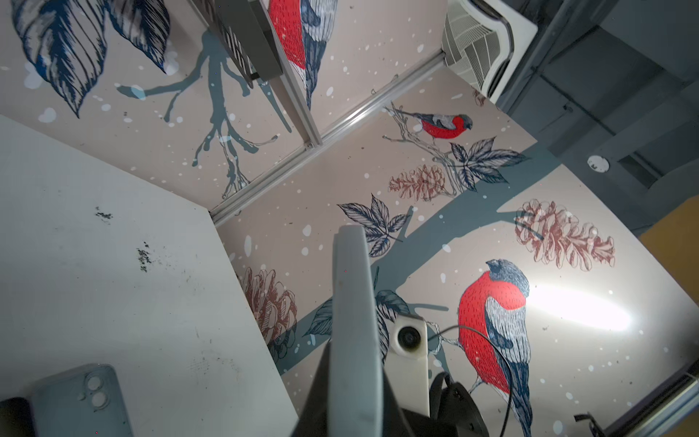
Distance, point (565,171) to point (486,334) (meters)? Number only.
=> 0.470
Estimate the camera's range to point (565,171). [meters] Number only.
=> 0.676
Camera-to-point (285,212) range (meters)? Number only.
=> 0.809
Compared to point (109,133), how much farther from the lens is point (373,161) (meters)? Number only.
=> 0.316
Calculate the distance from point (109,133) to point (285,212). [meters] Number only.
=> 0.444
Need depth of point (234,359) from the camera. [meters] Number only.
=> 0.513
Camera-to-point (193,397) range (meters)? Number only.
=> 0.383
